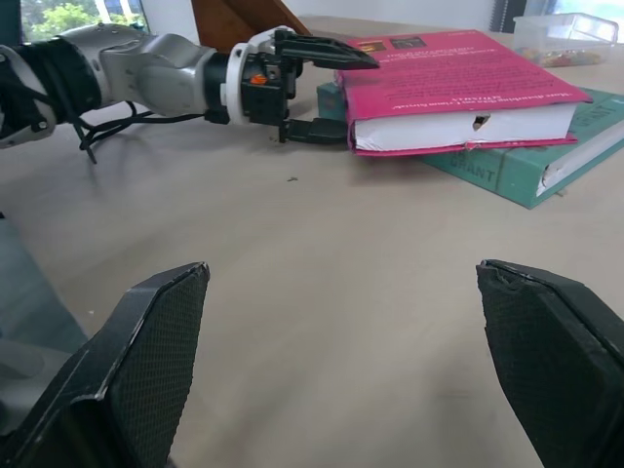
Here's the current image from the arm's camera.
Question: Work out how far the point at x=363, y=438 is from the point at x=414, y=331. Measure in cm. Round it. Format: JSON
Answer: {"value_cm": 5}

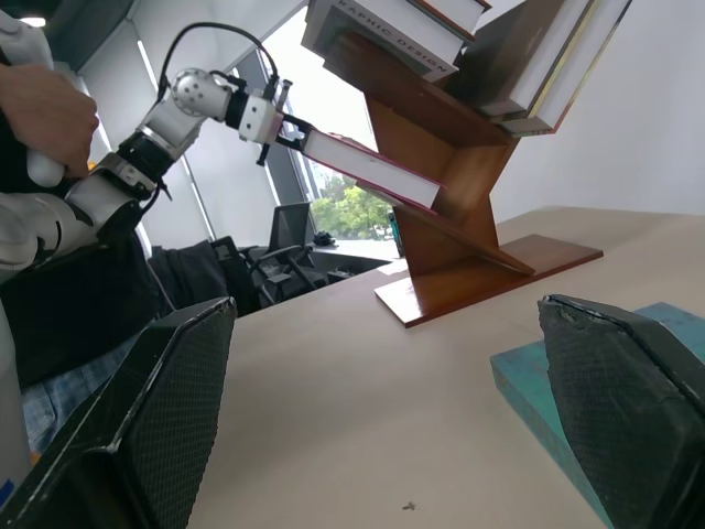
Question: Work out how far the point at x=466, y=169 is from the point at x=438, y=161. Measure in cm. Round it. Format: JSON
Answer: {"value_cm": 7}

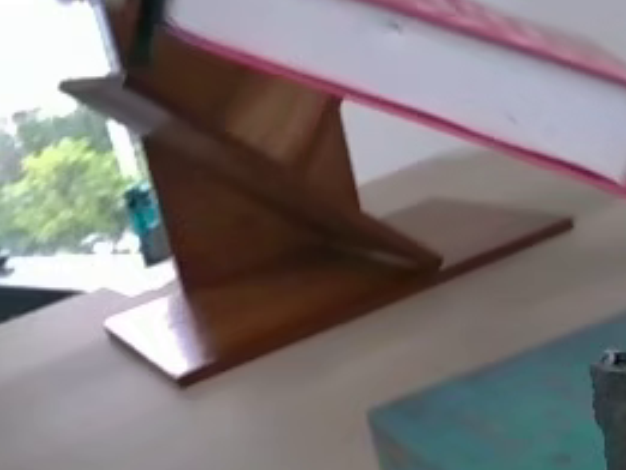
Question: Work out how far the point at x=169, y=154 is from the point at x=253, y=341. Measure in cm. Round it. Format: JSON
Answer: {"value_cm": 18}

